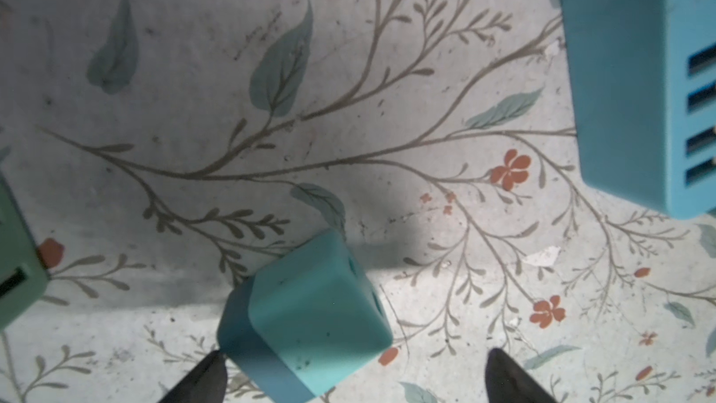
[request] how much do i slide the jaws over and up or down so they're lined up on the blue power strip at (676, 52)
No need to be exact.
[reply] Approximately 82 mm to the right and 84 mm up.
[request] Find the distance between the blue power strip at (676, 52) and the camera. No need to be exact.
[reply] 76 mm, roughly.
